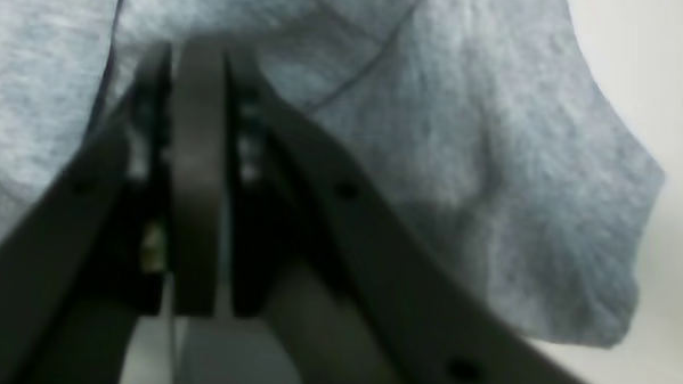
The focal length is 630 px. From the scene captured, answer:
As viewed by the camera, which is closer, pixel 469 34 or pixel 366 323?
pixel 366 323

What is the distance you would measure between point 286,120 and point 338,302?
0.034m

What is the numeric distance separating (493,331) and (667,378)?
3.66 inches

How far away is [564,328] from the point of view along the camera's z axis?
0.132 m

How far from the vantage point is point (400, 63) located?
12.2 cm

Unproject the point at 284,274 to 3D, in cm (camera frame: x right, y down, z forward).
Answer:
(-0.8, 1.2, 9.0)

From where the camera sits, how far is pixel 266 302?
0.100 metres

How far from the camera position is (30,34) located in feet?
0.411

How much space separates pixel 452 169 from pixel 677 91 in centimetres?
4.4

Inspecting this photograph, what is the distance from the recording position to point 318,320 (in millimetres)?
80

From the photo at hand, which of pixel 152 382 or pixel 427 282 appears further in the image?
pixel 152 382

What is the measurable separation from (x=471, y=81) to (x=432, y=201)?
24 millimetres

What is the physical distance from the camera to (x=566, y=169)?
0.129 metres

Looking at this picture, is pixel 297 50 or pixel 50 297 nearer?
pixel 50 297

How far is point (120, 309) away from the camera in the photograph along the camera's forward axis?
8.2 cm

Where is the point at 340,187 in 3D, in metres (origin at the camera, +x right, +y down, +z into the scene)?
(-0.001, -0.001, 0.086)

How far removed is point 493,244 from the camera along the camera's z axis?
126mm

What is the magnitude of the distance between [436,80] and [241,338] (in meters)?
0.067

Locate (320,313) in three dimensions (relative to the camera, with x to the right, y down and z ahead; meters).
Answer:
(-0.003, 0.015, 0.079)

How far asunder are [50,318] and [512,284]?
9.1 centimetres

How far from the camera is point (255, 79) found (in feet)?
0.330
